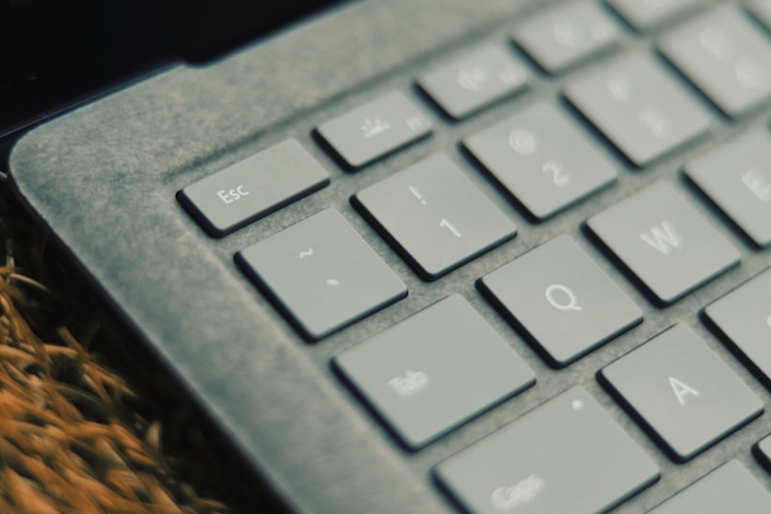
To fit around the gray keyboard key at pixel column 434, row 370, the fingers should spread 2.1 cm.
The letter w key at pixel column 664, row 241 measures 1.8 cm across.
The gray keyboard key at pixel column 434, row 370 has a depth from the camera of 18.3 cm.
